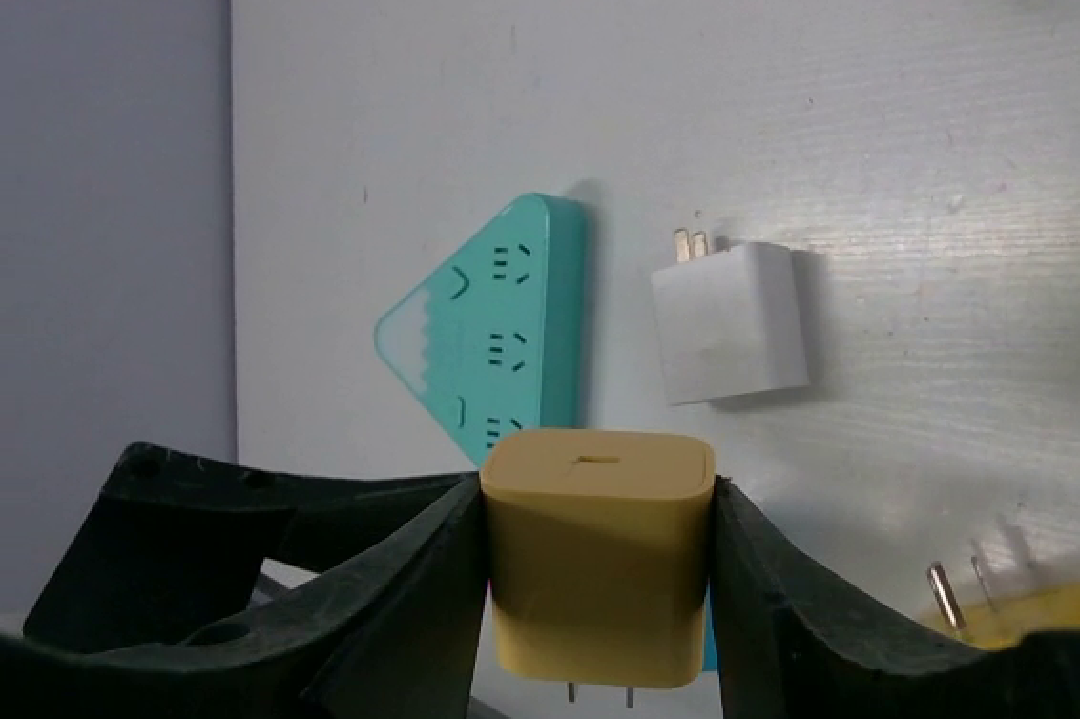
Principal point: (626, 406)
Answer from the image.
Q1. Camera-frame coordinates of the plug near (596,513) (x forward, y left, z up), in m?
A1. (0.129, 0.005, -0.019)

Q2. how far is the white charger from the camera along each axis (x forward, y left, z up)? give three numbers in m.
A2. (0.283, -0.039, 0.036)

